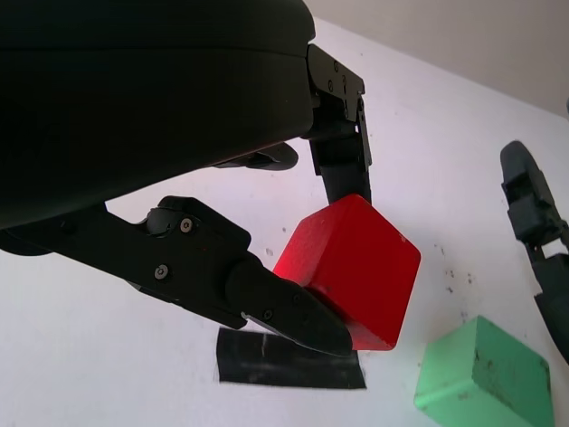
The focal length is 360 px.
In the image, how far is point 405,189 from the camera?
0.31 metres

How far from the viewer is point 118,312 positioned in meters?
0.17

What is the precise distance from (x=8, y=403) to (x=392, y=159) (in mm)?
311

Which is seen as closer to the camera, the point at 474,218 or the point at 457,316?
the point at 457,316

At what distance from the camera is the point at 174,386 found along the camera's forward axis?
165 mm

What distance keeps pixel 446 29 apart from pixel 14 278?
570 mm

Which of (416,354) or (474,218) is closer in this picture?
(416,354)

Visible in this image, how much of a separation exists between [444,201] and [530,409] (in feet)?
0.63

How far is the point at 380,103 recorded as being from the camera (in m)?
0.39

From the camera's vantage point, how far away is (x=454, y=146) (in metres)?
0.40

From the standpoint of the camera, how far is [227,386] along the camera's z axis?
0.17 metres

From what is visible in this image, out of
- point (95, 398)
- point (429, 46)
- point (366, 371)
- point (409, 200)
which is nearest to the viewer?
point (95, 398)

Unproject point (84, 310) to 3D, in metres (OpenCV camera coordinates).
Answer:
(-0.096, 0.047, 0.169)

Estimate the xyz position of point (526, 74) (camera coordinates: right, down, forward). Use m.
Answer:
(0.376, -0.216, 0.545)

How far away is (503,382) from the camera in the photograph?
0.566ft

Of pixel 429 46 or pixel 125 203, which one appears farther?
pixel 429 46

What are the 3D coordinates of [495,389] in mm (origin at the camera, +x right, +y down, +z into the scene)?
(100, 84, 168)

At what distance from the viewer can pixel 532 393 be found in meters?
0.17

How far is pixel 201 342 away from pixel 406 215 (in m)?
0.19

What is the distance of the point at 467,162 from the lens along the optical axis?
15.07 inches

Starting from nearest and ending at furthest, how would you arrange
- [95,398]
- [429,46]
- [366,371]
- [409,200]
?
[95,398] → [366,371] → [409,200] → [429,46]

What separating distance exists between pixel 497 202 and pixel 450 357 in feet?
0.73

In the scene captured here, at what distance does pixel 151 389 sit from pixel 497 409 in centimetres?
16.2
